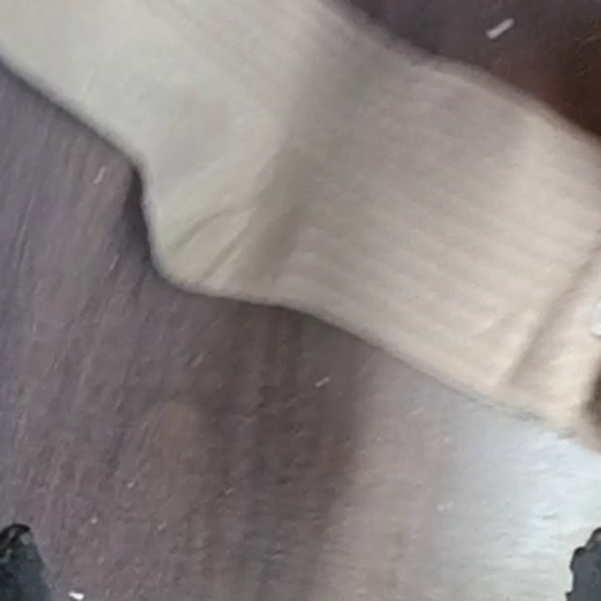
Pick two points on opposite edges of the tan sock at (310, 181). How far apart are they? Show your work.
Physical size ≈ 8.9 cm
Edges: (241, 299), (395, 38)
Size in the image = √((395 - 241)² + (299 - 38)²) = 303 px
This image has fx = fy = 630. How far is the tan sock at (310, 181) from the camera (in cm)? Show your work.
Depth = focal length × physical size / size in the image = 630 × 8.9 / 303 = 18.5 cm
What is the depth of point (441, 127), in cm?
17.7
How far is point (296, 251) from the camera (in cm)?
17.7
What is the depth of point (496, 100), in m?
0.177
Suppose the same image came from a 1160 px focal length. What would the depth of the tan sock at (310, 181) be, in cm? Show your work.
Depth = focal length × physical size / size in the image = 1160 × 8.9 / 303 = 34.1 cm
